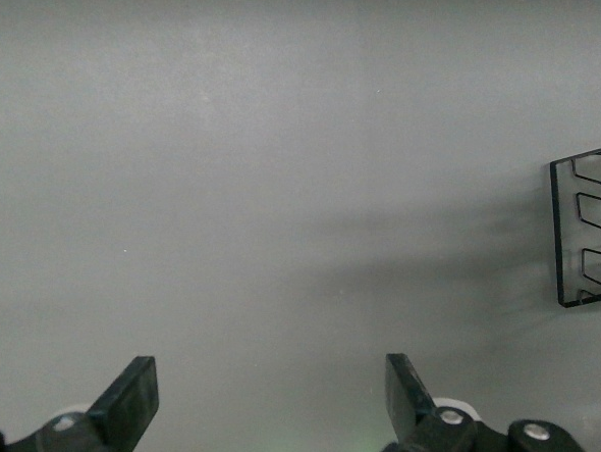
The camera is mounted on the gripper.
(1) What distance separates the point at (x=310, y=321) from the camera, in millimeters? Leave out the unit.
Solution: 612
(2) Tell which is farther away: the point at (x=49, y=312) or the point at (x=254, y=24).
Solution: point at (x=49, y=312)
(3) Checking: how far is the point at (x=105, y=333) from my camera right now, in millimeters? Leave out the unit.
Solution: 613
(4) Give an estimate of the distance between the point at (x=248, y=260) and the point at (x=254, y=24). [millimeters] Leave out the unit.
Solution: 321
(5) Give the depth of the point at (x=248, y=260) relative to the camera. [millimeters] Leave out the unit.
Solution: 588
